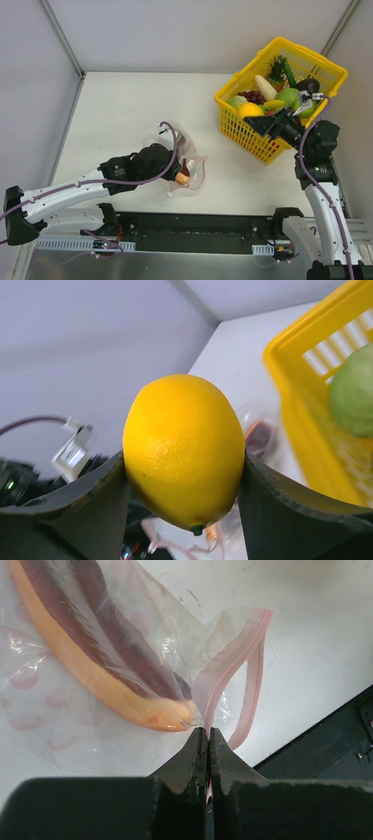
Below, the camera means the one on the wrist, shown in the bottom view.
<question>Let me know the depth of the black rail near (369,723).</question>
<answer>13.7 inches</answer>
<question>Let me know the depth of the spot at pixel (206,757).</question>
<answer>3.9 inches</answer>
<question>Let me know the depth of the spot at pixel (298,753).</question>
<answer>12.9 inches</answer>
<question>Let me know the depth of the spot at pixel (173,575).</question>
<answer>12.0 inches</answer>
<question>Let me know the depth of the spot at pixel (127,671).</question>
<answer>10.8 inches</answer>
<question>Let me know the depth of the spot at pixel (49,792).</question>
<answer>1.2 inches</answer>
